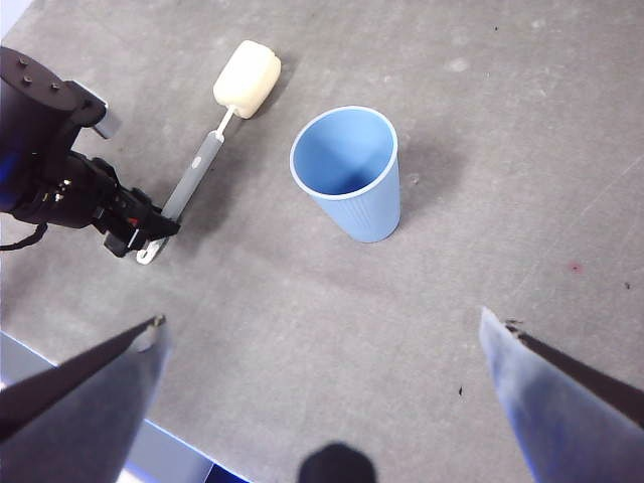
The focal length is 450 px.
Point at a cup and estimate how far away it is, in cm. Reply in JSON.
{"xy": [347, 171], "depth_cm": 41.1}
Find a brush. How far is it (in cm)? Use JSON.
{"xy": [196, 171], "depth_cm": 50.4}
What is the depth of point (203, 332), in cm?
43.4
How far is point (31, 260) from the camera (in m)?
0.536
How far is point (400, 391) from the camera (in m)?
0.362
